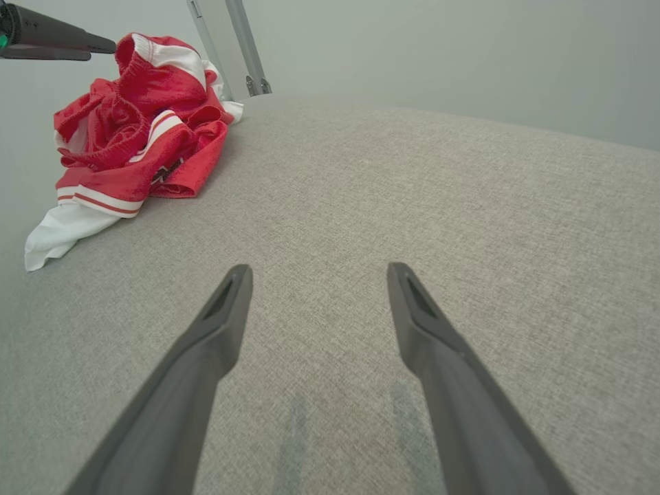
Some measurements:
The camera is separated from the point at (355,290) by 201mm.
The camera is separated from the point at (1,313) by 280mm.
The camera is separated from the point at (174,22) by 756mm.
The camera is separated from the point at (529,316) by 171mm.
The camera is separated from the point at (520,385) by 150mm.
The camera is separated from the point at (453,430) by 66mm.
